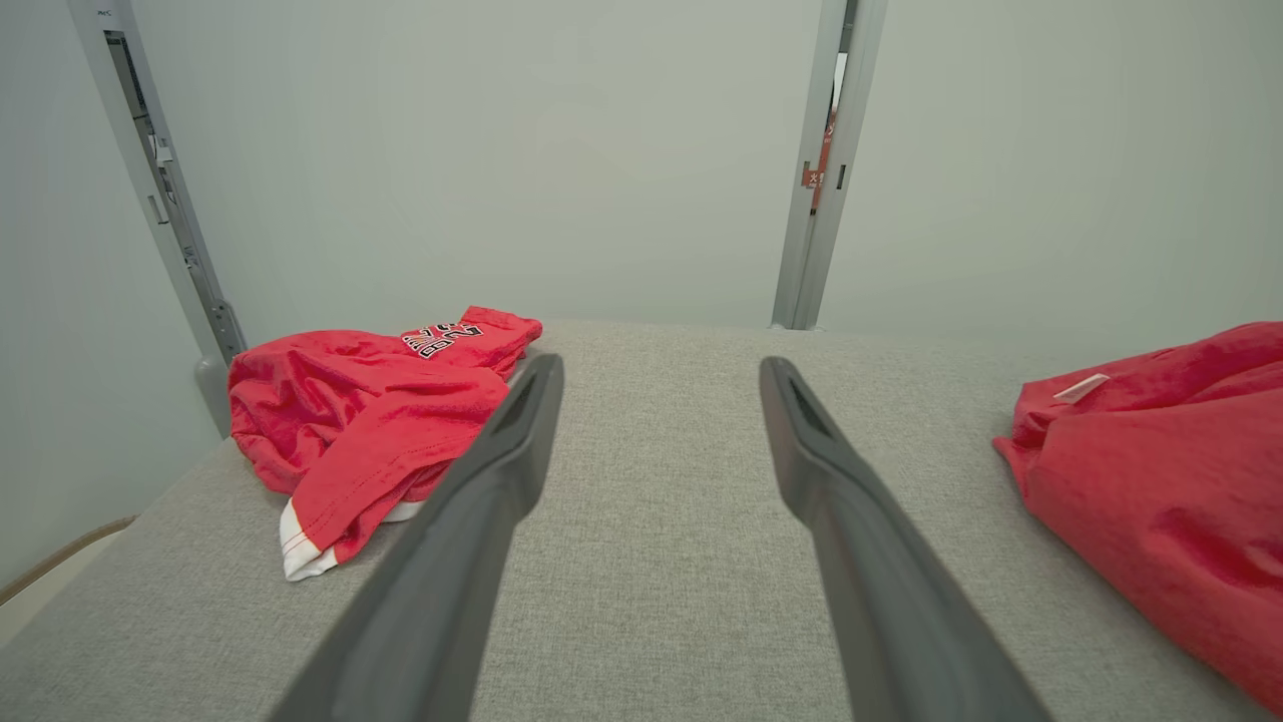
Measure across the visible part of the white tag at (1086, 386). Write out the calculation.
Real size ≈ 3.0 cm
Endpoints: (1061, 400), (1108, 376)
Size in the image = sqrt((1108 - 1061)^2 + (400 - 376)^2) = 53 px
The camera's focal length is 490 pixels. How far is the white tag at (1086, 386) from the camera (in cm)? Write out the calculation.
Depth = focal length * real size / size in the image = 490 * 3.0 / 53 = 27.7 cm
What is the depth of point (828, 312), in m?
0.810
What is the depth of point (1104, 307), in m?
0.779
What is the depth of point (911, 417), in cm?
36.0
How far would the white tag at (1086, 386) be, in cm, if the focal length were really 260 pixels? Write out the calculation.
Depth = focal length * real size / size in the image = 260 * 3.0 / 53 = 14.7 cm
